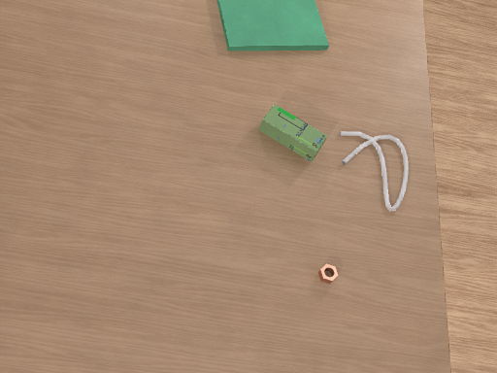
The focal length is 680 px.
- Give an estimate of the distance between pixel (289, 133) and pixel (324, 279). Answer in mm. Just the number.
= 196
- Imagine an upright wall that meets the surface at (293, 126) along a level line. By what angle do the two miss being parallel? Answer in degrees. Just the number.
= 90
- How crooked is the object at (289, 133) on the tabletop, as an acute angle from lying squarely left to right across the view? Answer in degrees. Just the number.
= 30
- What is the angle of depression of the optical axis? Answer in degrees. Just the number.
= 58
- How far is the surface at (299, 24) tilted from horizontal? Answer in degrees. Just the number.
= 0
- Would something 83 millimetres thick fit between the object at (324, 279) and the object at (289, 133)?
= yes
